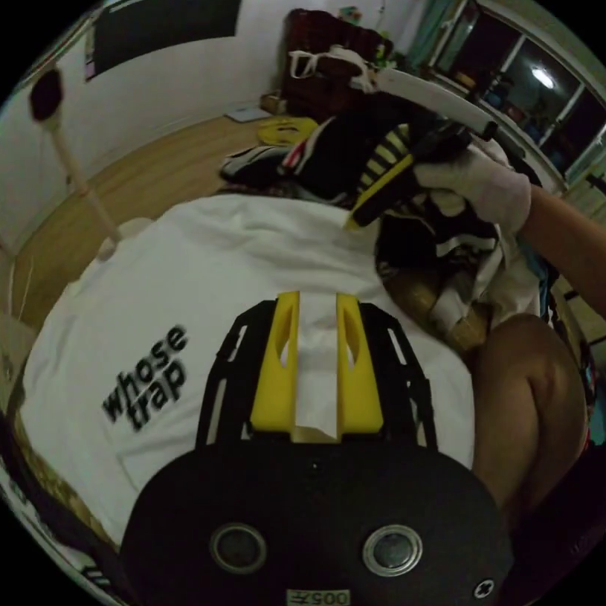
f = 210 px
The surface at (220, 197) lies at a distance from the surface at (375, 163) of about two hundred ninety-two millimetres.
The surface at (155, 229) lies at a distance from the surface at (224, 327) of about two hundred thirty-six millimetres.
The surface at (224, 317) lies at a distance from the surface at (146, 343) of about one hundred twenty-nine millimetres.
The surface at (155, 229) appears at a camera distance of three hundred sixteen millimetres.
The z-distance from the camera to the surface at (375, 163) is three hundred seven millimetres.
